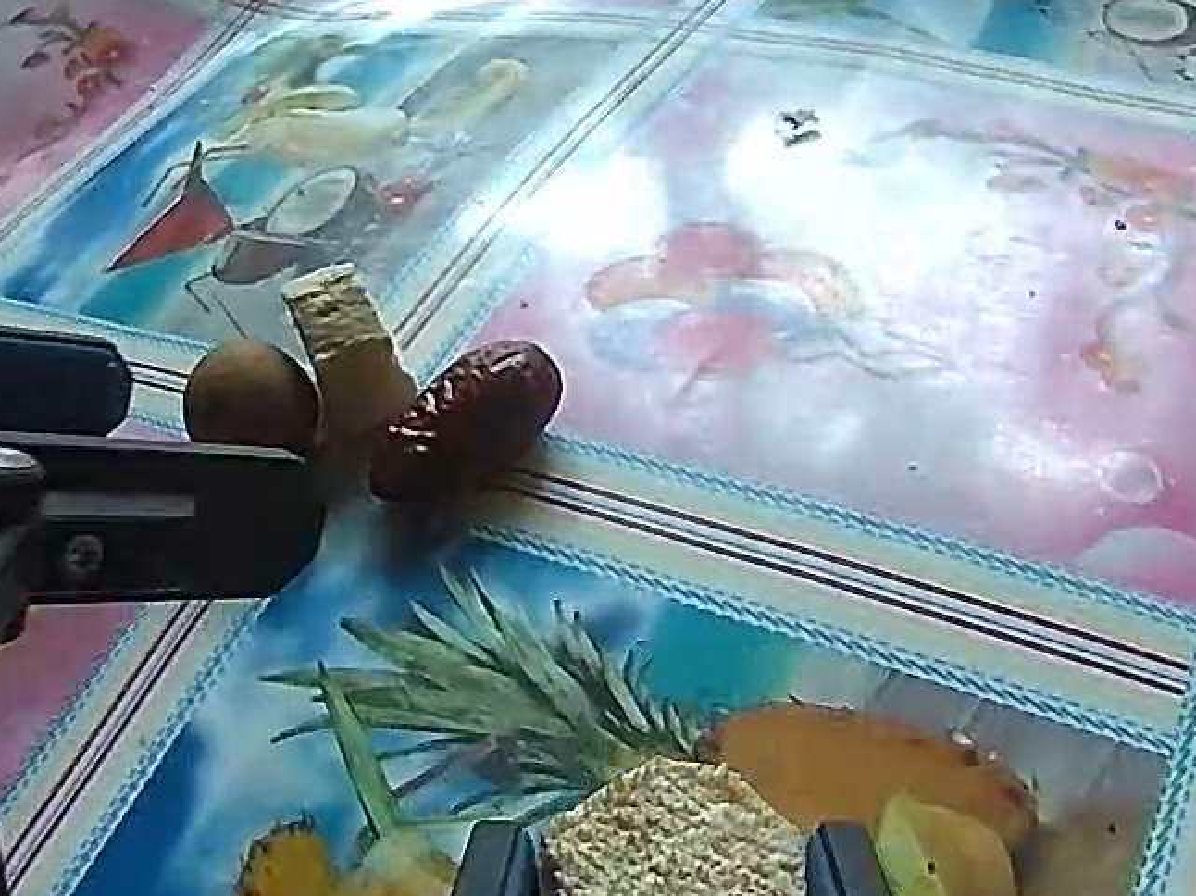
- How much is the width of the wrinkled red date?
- 0.7 inches
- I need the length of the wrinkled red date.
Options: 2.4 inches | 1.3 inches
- 1.3 inches
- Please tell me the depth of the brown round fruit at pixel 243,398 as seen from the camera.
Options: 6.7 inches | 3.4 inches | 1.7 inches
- 6.7 inches
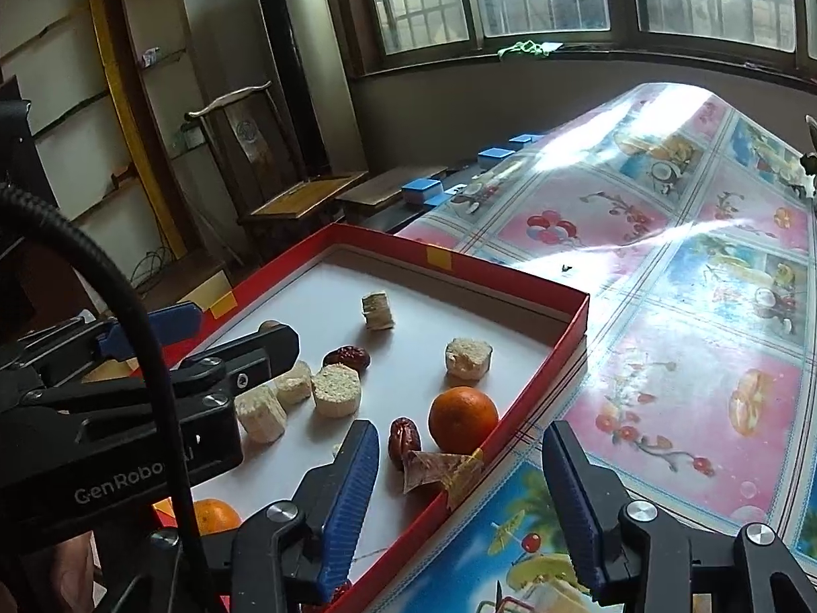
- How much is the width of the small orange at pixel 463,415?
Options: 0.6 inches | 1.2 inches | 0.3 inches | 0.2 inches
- 1.2 inches
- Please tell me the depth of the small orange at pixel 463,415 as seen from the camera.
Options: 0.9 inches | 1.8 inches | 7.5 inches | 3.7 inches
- 7.5 inches
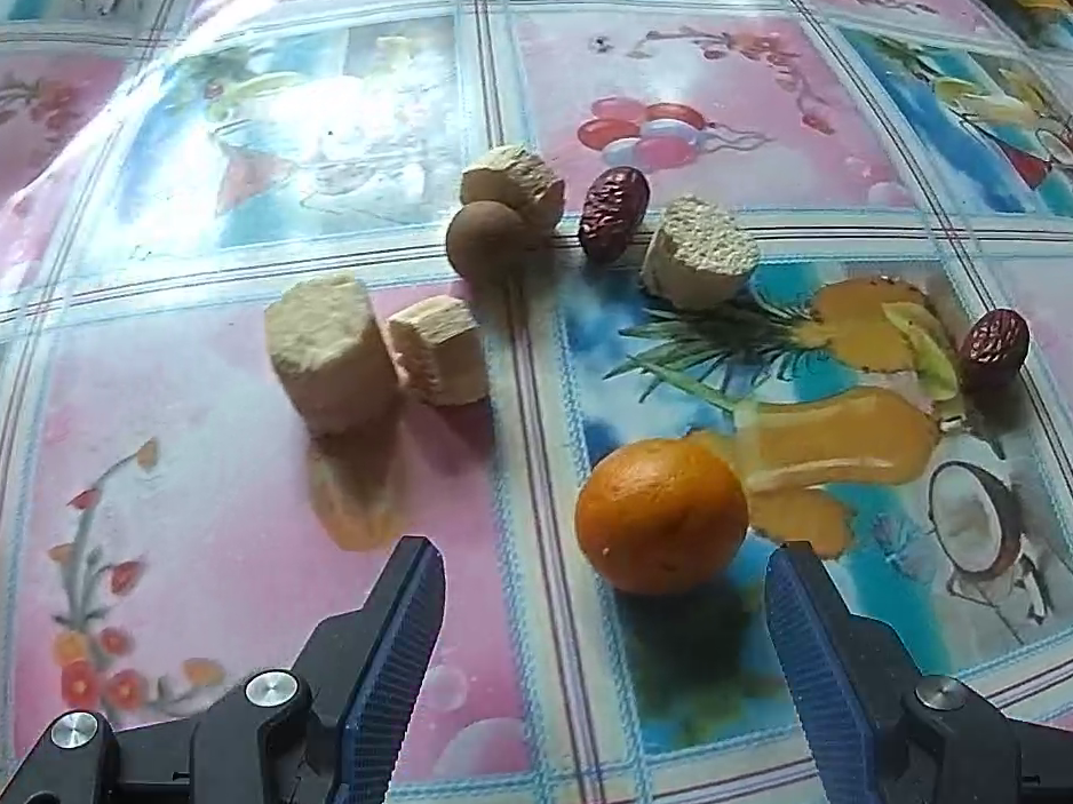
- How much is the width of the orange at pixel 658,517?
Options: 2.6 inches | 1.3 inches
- 1.3 inches
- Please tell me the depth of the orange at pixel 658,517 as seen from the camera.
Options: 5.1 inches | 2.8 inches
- 5.1 inches
